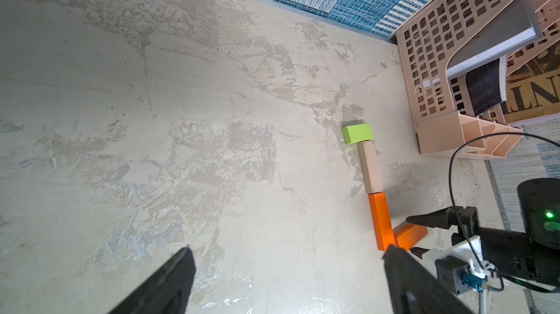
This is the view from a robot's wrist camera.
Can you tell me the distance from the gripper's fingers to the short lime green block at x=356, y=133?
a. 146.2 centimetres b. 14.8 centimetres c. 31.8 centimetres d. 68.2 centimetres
c. 31.8 centimetres
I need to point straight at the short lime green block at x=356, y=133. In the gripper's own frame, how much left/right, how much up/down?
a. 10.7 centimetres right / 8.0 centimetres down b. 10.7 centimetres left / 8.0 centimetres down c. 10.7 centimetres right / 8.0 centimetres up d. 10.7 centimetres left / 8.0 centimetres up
a. 10.7 centimetres right / 8.0 centimetres down
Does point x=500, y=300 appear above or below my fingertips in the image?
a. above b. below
b. below
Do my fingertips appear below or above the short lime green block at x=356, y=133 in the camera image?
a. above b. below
b. below
